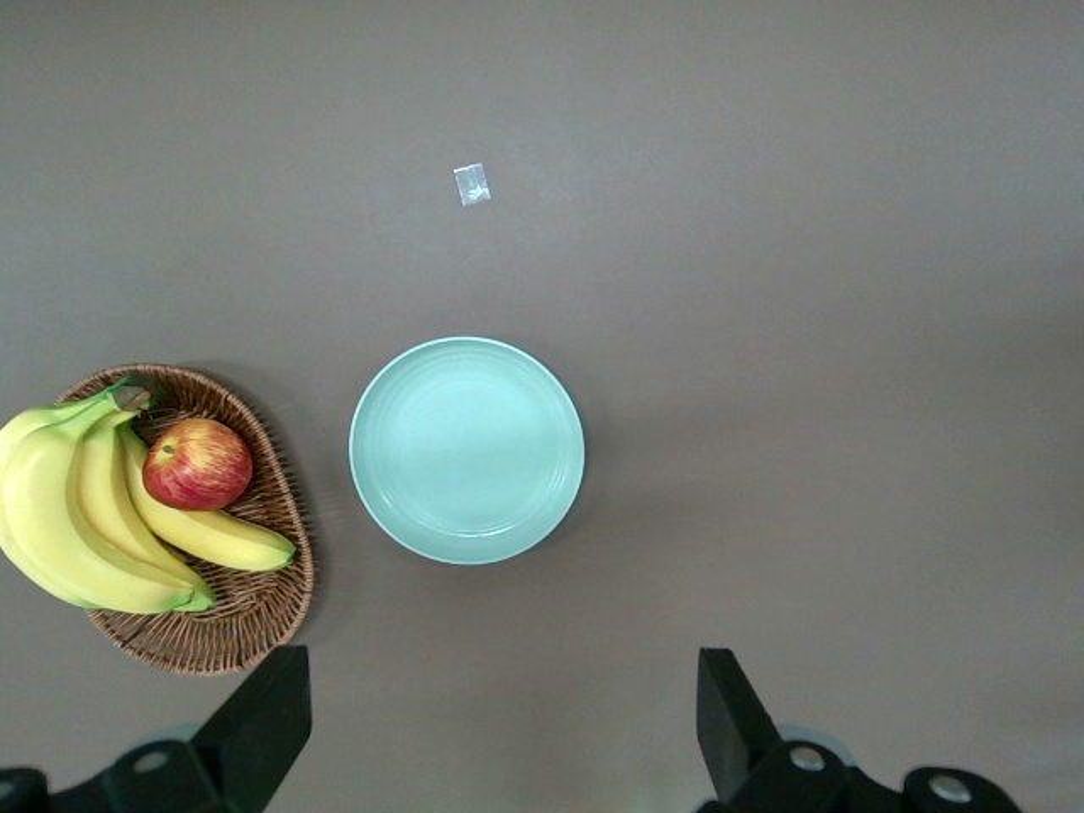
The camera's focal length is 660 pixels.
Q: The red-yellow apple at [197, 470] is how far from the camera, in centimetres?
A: Estimated at 50.2 cm.
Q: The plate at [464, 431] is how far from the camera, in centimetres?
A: Estimated at 57.2 cm.
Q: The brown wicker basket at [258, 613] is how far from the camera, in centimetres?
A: Estimated at 58.9 cm.
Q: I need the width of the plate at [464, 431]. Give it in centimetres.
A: I'd say 19.8 cm.
